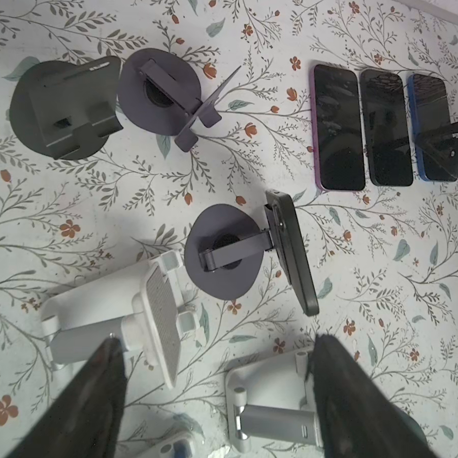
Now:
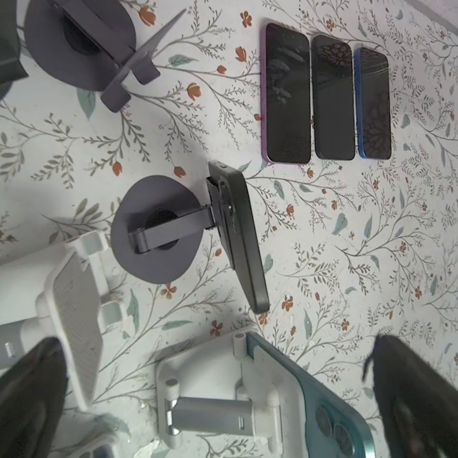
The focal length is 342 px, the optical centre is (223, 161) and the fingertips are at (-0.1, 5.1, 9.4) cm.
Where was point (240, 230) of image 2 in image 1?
[291, 244]
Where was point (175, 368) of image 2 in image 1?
[243, 378]
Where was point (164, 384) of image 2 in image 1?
[232, 391]
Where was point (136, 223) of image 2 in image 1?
[204, 245]
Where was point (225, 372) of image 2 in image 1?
[289, 389]
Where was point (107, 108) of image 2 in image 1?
[180, 149]
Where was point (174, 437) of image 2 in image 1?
[243, 442]
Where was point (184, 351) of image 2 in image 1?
[250, 364]
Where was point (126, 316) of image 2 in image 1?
[198, 326]
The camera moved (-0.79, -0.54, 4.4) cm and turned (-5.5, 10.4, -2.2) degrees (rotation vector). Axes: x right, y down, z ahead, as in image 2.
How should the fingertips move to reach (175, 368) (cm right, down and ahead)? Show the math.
Same point in image 1: (243, 378)
Lens distortion: small
Corrected for the turn = (243, 378) rotated by (5.5, -10.4, 2.2) degrees = (174, 335)
Shift in y = 335 - 368 = -33 px
Pixels from centre = 335 - 161 = 174 px
Depth = (focal length × move down - pixels from centre × move ahead) / shift = (342 × (-0.54) - 174 × 4.4) / (-33) = (-184.68 - 765.6) / (-33) = -950.28 / (-33) = 28.8 cm
Right of the camera ≈ -4.0 cm
Down from the camera ≈ 16.4 cm
Offset = (right, down, depth) - fingertips = (-4.0, 16.4, 28.8) - (-0.1, 5.1, 9.4) = (-3.9, 11.3, 19.4) cm
Between the fingers? no
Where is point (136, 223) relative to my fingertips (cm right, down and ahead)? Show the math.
Same point in image 1: (204, 245)
Lens distortion: small, but non-square pixels can throw off triangulation
Estimated depth ≈ 28.4 cm
Right of the camera ≈ -7.2 cm
Down from the camera ≈ 4.8 cm
Offset = (right, down, depth) - fingertips = (-7.2, 4.8, 28.4) - (-0.1, 5.1, 9.4) = (-7.1, -0.3, 19.0) cm
Between the fingers? no
